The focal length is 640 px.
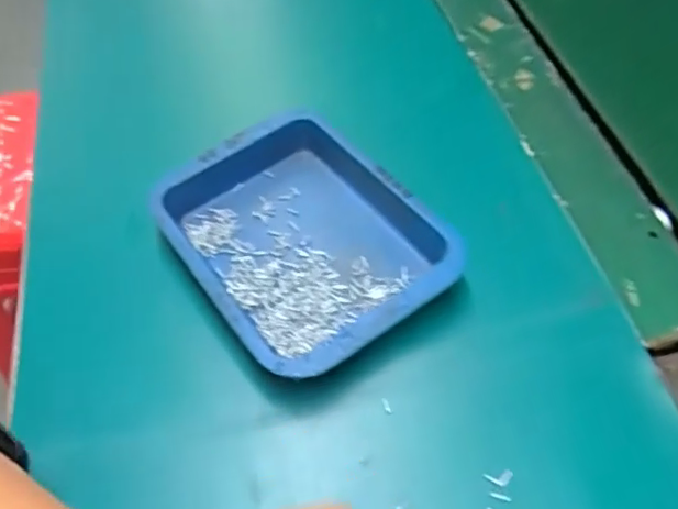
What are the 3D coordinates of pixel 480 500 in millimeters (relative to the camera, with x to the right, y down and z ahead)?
(61, 106, 284)

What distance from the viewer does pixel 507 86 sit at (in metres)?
0.428

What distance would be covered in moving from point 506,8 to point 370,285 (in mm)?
263

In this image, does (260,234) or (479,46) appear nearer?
(260,234)

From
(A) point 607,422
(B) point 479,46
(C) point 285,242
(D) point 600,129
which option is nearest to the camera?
(A) point 607,422

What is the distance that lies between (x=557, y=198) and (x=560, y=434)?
0.458 ft

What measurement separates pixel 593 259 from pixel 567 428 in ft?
0.315

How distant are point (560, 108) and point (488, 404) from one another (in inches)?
8.04

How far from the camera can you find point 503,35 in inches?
18.19

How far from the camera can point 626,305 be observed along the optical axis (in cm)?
33.3

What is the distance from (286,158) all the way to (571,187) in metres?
0.169

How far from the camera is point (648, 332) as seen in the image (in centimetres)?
32.4

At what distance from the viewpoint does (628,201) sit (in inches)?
14.72

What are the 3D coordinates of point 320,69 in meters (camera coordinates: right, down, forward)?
(-0.050, -0.486, 1.687)

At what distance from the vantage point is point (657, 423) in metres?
0.295

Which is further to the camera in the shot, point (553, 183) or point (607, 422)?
point (553, 183)

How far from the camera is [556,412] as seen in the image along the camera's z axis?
0.301m

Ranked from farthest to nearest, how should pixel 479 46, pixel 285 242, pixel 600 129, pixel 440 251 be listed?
1. pixel 479 46
2. pixel 600 129
3. pixel 285 242
4. pixel 440 251

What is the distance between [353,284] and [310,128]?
0.104 m

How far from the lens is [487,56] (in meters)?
0.448

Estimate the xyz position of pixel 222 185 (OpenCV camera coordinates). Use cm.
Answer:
(-7.1, -4.2, 38.6)

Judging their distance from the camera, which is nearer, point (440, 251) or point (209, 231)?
point (440, 251)

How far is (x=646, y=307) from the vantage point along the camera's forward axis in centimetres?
33.2
